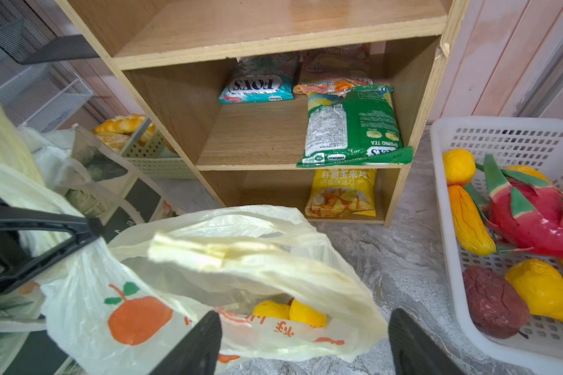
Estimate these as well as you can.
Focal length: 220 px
Which object is farther from the gripper's fingertips in 3D space, the green snack packet seen at 352,127 or the plastic bag seen at 341,195?

The plastic bag.

Tell me: left or right, which way does the bright yellow lemon-like fruit seen at 458,160 have to move in this photo to be in line with the gripper?

Left.

Moving forward 190 mm, would the gripper's fingertips stop short of the bright yellow lemon-like fruit seen at 458,160? (Y/N)

Y.

